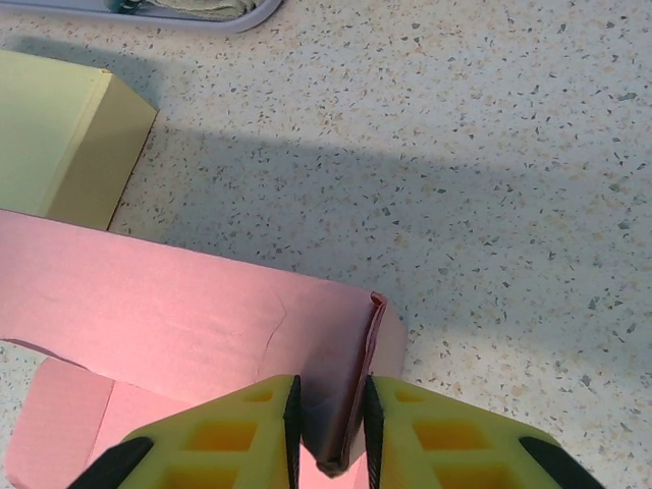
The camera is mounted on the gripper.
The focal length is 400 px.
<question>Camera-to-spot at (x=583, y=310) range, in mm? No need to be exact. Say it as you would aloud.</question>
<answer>One hundred sixty-seven millimetres.</answer>
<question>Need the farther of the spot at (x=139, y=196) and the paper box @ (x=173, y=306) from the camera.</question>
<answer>The spot at (x=139, y=196).</answer>
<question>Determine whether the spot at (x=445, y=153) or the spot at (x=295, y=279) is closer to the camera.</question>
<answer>The spot at (x=295, y=279).</answer>
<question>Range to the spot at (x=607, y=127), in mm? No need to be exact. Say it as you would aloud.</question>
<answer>One hundred eighty millimetres.</answer>
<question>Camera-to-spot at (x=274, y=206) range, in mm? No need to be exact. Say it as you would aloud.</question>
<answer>Two hundred fifteen millimetres.</answer>
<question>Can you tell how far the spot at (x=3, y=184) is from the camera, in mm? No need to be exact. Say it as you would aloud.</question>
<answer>Two hundred twelve millimetres.</answer>
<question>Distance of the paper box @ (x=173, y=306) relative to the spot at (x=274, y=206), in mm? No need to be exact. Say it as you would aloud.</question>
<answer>One hundred fifteen millimetres.</answer>
